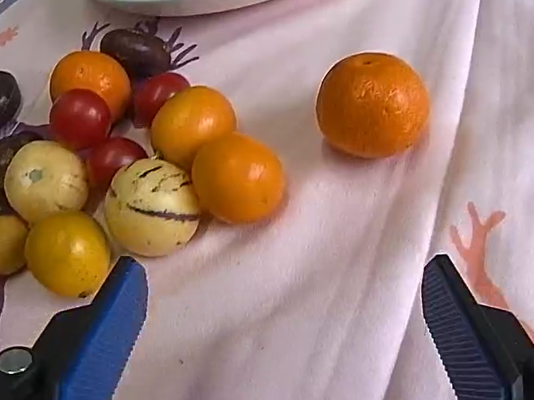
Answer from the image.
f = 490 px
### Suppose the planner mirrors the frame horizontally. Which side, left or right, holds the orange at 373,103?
left

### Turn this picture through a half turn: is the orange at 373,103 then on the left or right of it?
left

